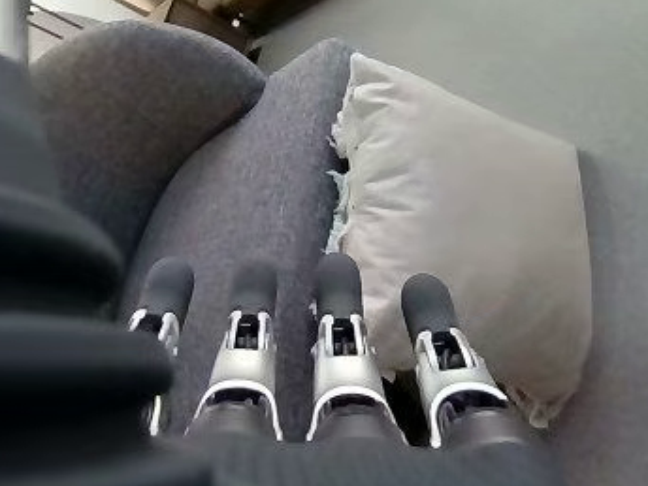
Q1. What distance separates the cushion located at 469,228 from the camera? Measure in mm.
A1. Depth: 640 millimeters.

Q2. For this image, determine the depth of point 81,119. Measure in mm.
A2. 999 millimeters, roughly.

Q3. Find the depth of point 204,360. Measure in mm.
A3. It's about 703 millimeters away.

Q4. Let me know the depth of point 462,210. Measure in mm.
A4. About 642 millimeters from the camera.

